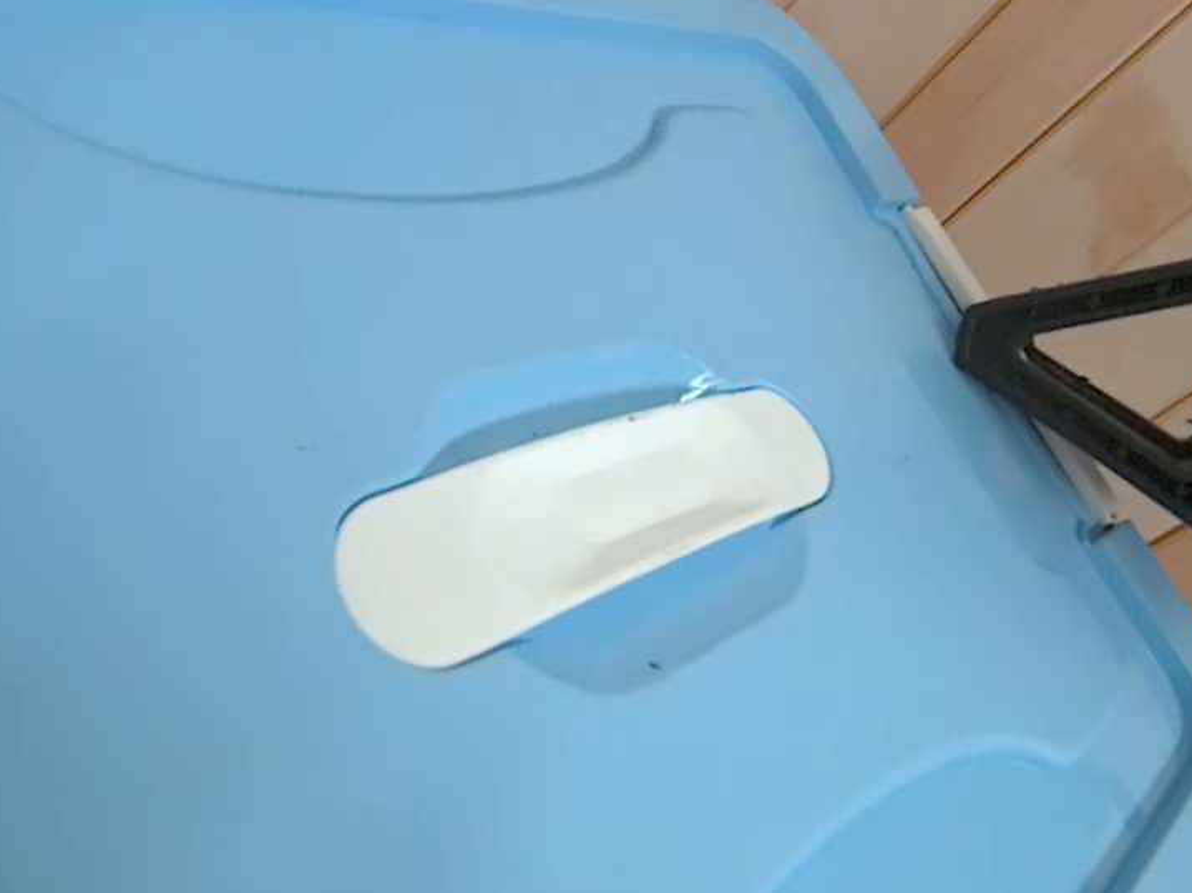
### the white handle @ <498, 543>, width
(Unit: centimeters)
2.5 cm

